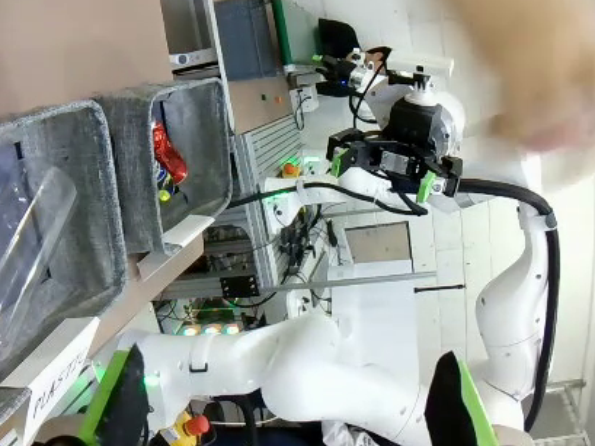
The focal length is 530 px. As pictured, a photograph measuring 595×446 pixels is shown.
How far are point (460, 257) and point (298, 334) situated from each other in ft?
10.47

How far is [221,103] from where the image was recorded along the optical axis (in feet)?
2.88

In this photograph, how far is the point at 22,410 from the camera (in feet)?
1.33

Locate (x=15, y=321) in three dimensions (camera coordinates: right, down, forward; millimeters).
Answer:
(-293, 103, 489)

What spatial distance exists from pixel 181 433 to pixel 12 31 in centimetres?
73.5

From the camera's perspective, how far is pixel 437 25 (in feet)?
11.05

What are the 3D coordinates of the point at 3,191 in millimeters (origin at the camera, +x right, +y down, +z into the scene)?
(-311, -36, 500)

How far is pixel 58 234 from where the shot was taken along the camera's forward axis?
561mm

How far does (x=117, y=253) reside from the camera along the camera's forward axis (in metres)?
0.56

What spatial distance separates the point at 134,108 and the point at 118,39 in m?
0.20

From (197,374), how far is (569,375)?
14.349 ft

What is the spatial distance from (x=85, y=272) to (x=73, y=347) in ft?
0.41

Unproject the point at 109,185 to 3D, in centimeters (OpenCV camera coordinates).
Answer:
(-20.1, -4.2, 54.2)

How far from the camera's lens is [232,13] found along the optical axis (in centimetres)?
178.7

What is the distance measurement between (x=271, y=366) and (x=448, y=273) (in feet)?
10.63

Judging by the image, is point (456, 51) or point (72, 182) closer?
point (72, 182)

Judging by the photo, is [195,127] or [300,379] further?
[195,127]

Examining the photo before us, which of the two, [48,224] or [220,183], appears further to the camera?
[220,183]

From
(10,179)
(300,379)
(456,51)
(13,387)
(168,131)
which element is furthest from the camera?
(456,51)

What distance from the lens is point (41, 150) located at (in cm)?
53.5

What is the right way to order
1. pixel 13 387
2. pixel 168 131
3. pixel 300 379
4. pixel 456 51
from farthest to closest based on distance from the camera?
pixel 456 51 > pixel 168 131 > pixel 300 379 > pixel 13 387

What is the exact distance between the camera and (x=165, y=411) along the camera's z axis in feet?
2.83

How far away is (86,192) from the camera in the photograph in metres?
0.55
